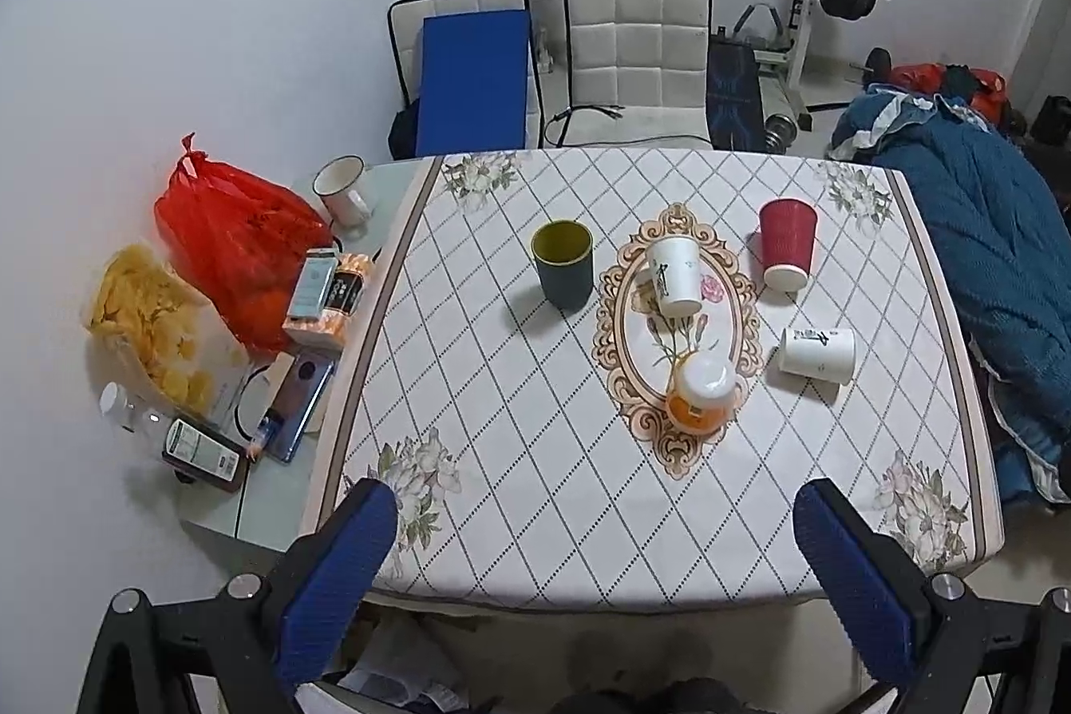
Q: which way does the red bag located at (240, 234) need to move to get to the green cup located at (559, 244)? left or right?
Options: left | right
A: right
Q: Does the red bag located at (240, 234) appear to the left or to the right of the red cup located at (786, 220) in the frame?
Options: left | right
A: left
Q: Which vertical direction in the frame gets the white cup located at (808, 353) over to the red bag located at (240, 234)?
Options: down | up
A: up
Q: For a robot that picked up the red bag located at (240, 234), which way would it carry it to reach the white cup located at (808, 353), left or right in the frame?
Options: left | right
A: right
